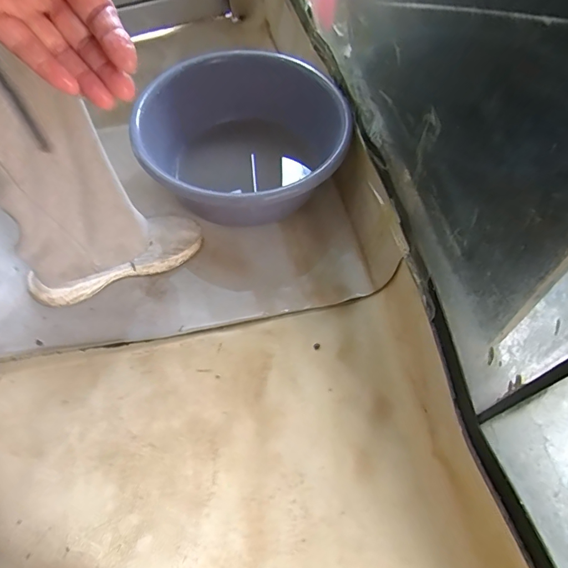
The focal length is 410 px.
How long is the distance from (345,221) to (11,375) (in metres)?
0.563

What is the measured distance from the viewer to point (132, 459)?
524mm

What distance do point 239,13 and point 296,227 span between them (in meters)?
0.649

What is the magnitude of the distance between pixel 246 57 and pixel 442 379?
2.076 ft

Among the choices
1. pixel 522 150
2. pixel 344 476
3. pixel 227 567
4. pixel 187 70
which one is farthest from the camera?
pixel 187 70

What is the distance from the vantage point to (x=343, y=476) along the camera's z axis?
0.515m

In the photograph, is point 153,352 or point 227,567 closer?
point 227,567

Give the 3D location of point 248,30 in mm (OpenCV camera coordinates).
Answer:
(-87, -615, 990)

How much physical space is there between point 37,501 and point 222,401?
0.248m

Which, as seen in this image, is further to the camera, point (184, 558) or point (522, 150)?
point (184, 558)

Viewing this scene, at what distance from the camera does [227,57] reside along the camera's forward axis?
2.406ft

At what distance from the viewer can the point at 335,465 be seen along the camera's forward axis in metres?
0.523

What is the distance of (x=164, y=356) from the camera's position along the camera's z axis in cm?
59.8

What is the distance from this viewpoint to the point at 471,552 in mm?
456

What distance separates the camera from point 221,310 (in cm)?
63.4

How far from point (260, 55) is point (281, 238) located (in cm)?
33.4

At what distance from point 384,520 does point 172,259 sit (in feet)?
1.568

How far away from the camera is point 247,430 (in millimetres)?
548

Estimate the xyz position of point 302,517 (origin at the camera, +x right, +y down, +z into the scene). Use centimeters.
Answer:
(2.2, 28.2, 49.3)

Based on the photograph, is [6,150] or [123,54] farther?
[6,150]

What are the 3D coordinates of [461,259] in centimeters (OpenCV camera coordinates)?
(19.2, -2.7, 44.1)

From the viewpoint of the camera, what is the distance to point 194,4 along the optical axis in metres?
1.009

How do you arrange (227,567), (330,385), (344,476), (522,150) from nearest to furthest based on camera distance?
(522,150)
(227,567)
(344,476)
(330,385)
